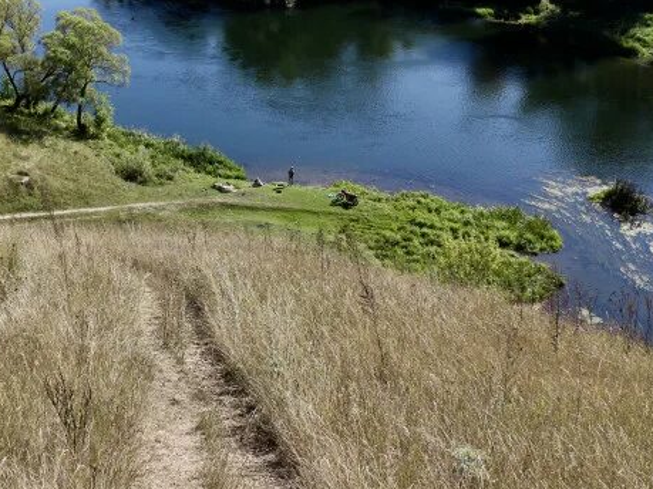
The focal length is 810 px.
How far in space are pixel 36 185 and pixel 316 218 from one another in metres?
12.5

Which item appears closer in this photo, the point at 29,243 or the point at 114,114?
the point at 29,243

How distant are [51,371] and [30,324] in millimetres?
1247

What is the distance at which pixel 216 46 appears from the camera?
58854 mm

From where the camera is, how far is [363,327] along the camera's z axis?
8582 millimetres

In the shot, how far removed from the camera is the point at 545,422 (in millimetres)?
6640

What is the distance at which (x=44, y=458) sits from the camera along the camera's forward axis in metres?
4.41

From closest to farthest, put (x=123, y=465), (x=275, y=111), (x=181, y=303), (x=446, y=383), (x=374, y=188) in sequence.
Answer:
(x=123, y=465), (x=446, y=383), (x=181, y=303), (x=374, y=188), (x=275, y=111)

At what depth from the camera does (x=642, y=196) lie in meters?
39.0

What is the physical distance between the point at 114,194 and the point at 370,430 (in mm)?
31912

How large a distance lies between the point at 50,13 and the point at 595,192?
4443 centimetres

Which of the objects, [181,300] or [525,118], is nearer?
[181,300]

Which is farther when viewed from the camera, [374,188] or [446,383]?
[374,188]

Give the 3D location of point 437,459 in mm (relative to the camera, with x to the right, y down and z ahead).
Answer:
(716, 1427, 5575)

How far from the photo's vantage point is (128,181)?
37.8 m

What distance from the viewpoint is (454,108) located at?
166 ft

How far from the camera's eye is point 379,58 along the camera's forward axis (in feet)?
191

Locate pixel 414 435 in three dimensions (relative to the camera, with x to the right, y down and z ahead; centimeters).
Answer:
(61, 136, 594)

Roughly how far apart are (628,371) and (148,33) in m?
56.7

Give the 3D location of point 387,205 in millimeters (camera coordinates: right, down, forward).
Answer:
(2727, -1822, 38033)

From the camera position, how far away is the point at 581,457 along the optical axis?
582 cm

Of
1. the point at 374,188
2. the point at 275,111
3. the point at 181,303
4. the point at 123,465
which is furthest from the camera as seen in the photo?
the point at 275,111

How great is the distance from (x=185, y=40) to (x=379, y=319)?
5421 cm
